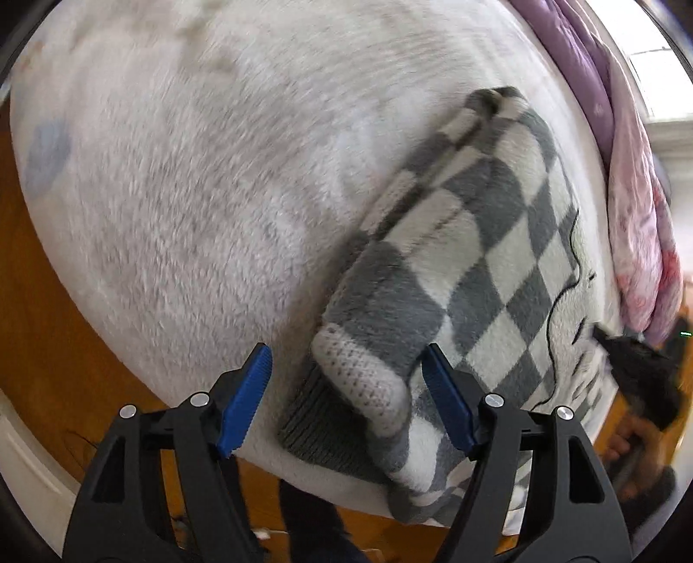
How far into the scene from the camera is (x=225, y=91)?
12.0cm

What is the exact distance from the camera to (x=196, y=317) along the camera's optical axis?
0.125 meters

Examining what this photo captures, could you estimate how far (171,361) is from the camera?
0.120 meters

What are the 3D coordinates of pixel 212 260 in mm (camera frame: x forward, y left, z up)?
(128, 70, 10)

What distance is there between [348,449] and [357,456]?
11 mm

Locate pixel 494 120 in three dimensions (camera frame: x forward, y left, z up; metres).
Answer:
(0.154, -0.116, 0.123)

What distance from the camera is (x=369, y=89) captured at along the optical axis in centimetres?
15.7

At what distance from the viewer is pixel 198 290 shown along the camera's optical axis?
126mm

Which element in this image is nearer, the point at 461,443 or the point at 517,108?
the point at 461,443

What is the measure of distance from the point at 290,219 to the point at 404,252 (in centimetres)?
6.5

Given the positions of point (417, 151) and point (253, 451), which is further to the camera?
point (417, 151)

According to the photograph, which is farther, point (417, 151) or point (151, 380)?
point (417, 151)

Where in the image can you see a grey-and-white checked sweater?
[490,243]

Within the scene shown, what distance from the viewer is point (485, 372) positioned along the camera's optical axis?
0.556 ft

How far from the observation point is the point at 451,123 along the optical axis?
0.576ft

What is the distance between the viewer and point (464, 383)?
0.282 ft

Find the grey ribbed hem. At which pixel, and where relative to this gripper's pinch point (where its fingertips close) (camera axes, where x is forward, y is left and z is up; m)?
(312, 425), offset (0.011, 0.020, -0.052)

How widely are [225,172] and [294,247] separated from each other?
0.194 feet

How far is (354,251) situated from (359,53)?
16.0 cm
